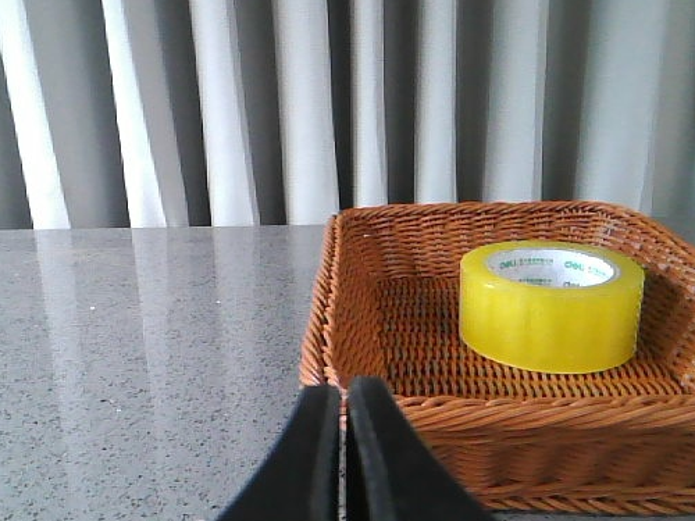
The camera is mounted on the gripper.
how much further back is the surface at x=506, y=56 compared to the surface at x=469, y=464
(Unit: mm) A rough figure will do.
445
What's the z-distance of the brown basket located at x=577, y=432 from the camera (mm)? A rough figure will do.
256
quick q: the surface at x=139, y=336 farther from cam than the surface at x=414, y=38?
no
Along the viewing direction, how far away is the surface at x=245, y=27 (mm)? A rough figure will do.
737
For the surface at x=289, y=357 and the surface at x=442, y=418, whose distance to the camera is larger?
surface at x=289, y=357
